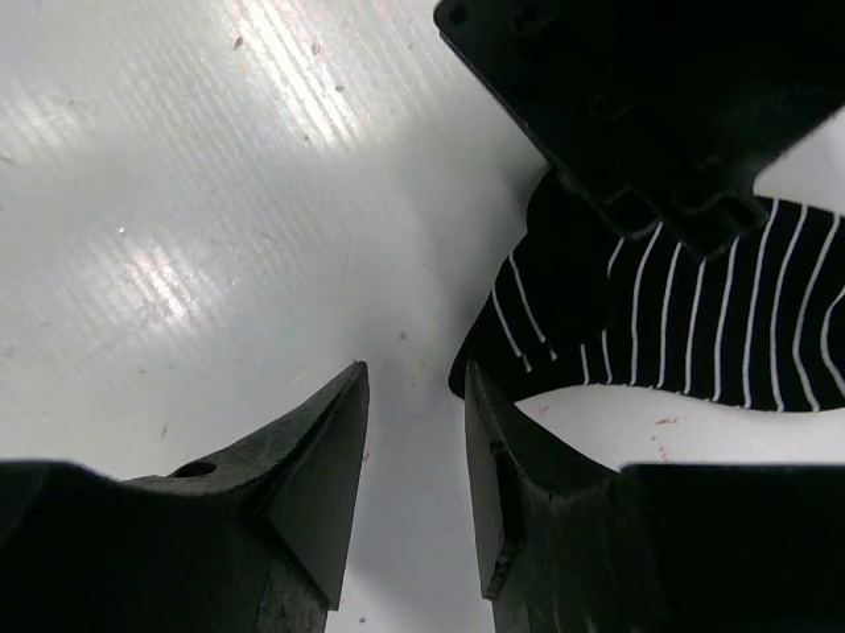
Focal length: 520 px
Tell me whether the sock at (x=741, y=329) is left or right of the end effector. right
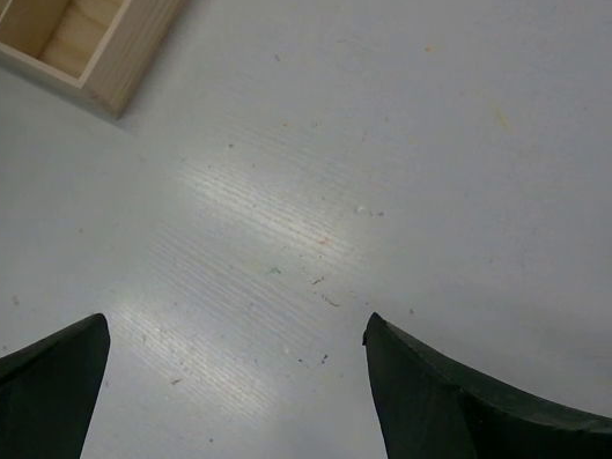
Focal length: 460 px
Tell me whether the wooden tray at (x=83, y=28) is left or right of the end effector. left
